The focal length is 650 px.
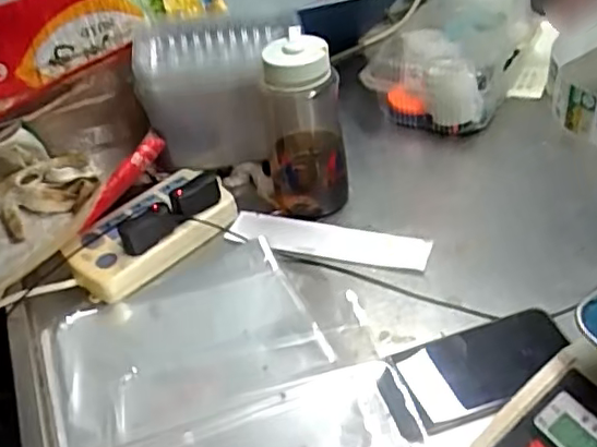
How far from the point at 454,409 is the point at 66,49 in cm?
76.7

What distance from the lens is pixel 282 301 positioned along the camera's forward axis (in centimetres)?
63.3

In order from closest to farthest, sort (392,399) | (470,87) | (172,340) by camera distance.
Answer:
(392,399) < (172,340) < (470,87)

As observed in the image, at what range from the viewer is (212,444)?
514 millimetres

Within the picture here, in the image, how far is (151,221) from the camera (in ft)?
2.224

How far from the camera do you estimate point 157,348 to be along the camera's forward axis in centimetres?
61.1

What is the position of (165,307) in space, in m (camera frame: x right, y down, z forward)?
(-0.134, 0.085, 0.649)

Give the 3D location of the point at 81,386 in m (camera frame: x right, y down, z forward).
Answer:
(-0.197, 0.148, 0.585)

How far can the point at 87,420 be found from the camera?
56.8 centimetres

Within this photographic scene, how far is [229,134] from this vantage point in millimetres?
785

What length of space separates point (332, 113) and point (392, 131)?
0.571ft

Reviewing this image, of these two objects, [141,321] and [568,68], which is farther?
[568,68]

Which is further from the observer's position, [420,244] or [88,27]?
[88,27]

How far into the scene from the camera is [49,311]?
675 mm

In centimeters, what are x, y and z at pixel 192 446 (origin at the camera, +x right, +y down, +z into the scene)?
(-8.4, 17.7, 51.2)

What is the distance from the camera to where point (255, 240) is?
0.688 m

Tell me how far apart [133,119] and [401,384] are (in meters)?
0.519

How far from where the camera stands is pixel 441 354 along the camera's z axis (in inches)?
21.89

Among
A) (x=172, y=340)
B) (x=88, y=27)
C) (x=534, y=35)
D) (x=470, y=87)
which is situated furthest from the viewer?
(x=88, y=27)

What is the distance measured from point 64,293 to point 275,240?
231 mm

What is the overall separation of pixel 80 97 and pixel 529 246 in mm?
586

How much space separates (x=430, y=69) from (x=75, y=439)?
0.562 metres

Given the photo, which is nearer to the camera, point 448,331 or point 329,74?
point 448,331
